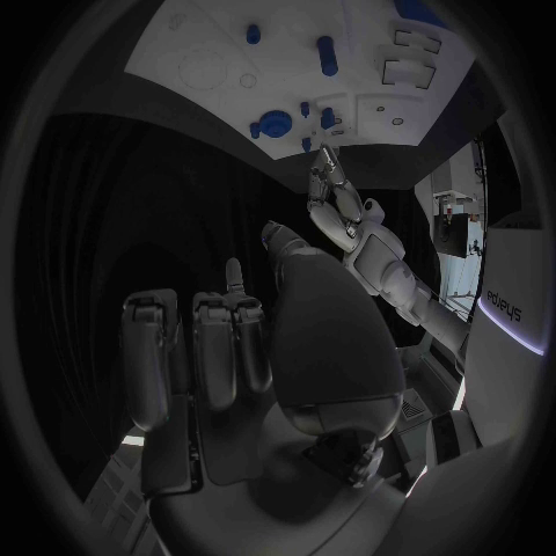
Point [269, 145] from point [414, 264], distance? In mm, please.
1481
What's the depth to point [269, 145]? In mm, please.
330
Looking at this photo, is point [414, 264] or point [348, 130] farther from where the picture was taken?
point [414, 264]
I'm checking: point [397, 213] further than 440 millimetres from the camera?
Yes
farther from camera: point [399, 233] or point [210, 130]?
point [399, 233]
